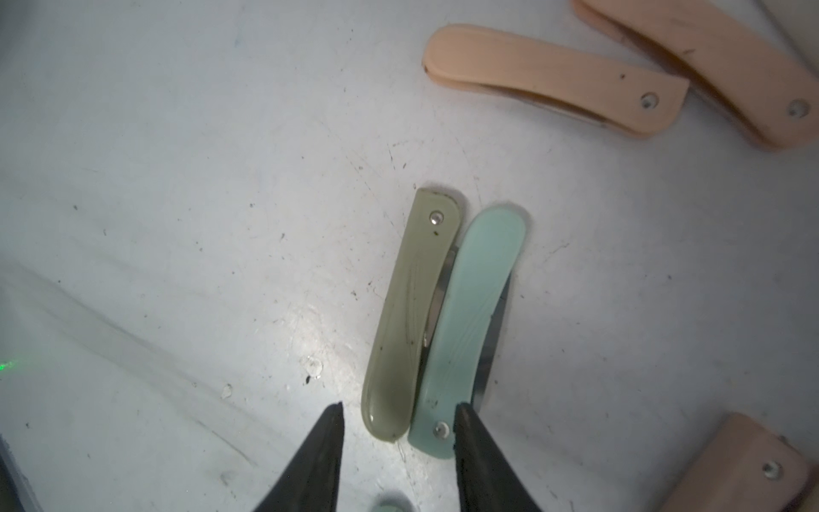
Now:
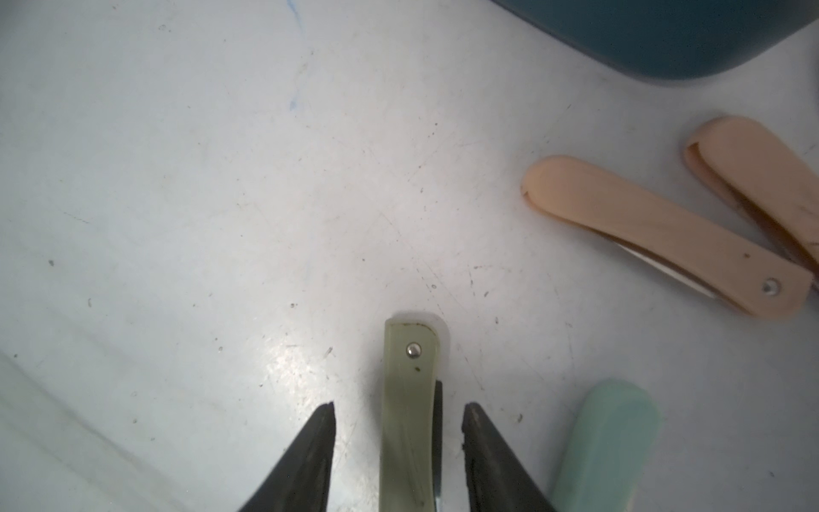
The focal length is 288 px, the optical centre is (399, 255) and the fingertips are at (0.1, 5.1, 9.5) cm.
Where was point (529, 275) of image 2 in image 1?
[439, 142]
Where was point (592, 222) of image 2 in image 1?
[483, 79]
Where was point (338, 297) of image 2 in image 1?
[285, 192]
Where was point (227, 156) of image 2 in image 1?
[190, 96]
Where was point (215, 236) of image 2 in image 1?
[188, 162]
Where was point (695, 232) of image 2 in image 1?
[575, 66]
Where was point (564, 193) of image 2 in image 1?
[457, 59]
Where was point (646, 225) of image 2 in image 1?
[531, 70]
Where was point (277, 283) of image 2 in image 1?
[238, 190]
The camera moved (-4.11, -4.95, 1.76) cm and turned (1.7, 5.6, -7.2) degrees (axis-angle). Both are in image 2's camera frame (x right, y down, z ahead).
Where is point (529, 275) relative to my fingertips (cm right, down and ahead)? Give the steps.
In image 1: (439, 142)
Lens distortion: small
Without the rotation = (439, 142) rotated by (-1.7, -5.6, 7.2) degrees = (423, 157)
Shift in y = 157 - 275 = -118 px
Pixels from centre = 157 - 255 = -98 px
Depth = (focal length × move down - pixels from centre × move ahead) / shift = (288 × (-4.95) - (-98) × 1.76) / (-118) = (-1425.6 - (-172.48)) / (-118) = -1253.12 / (-118) = 10.6 cm
Right of the camera = (x - centre x) × depth / focal length = (529 - 399) × 10.6 / 288 = 4.8 cm
Down from the camera = (y - centre y) × depth / focal length = (275 - 255) × 10.6 / 288 = 0.7 cm
Offset = (right, down, depth) - fingertips = (4.8, 0.7, 10.6) - (0.1, 5.1, 9.5) = (4.7, -4.4, 1.1) cm
Between the fingers? no
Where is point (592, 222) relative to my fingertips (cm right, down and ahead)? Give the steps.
In image 1: (483, 79)
Lens distortion: small
Without the rotation = (483, 79) rotated by (-1.7, -5.6, 7.2) degrees = (472, 105)
Shift in x = 472 - 592 = -120 px
Pixels from centre = 472 - 399 = 73 px
Depth = (focal length × move right - pixels from centre × move ahead) / shift = (288 × (-4.11) - 73 × 1.76) / (-120) = (-1183.68 - 128.48) / (-120) = -1312.16 / (-120) = 10.9 cm
Right of the camera = (x - centre x) × depth / focal length = (592 - 399) × 10.9 / 288 = 7.3 cm
Down from the camera = (y - centre y) × depth / focal length = (222 - 255) × 10.9 / 288 = -1.2 cm
Offset = (right, down, depth) - fingertips = (7.3, -1.2, 10.9) - (0.1, 5.1, 9.5) = (7.2, -6.3, 1.4) cm
Between the fingers? no
